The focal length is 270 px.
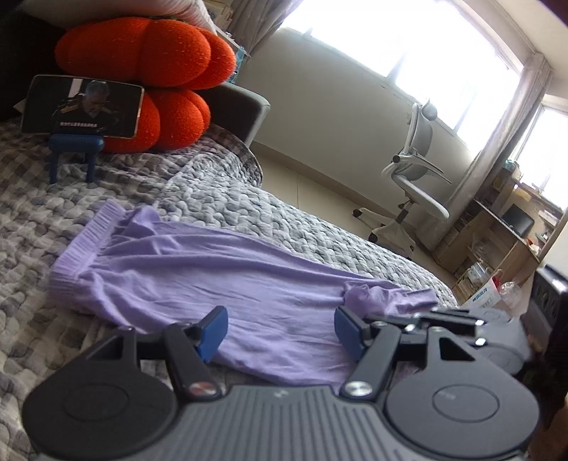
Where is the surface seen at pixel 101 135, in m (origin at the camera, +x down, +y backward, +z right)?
(-0.141, -0.249, -0.219)

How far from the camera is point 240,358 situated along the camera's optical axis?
165 millimetres

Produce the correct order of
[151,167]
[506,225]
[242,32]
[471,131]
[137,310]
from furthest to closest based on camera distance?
[471,131]
[506,225]
[242,32]
[151,167]
[137,310]

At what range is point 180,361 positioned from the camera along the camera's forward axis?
7.1 cm

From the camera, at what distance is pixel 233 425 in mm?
47

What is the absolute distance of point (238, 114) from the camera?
570 millimetres

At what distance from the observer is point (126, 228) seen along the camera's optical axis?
0.203 meters

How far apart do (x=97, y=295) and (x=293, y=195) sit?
1608 mm

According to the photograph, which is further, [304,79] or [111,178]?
[304,79]

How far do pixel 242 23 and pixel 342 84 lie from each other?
90.4 cm

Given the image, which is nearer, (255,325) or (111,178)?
(255,325)

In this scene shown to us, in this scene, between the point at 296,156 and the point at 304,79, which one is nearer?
the point at 304,79

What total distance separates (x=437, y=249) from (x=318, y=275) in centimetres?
233.9

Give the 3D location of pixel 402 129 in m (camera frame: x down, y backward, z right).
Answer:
(-1.002, -1.882, 1.017)

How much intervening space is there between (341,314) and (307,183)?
6.551 feet

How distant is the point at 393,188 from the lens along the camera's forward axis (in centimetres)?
215.8

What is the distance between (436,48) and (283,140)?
5.402 ft

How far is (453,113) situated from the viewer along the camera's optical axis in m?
1.749

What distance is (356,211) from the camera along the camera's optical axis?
1939mm

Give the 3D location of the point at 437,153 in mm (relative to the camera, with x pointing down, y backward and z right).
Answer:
(-838, -1900, 1367)

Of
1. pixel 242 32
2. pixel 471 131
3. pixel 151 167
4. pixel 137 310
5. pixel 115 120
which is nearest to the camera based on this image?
pixel 137 310

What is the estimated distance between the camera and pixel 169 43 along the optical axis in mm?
266

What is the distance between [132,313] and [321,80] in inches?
83.41
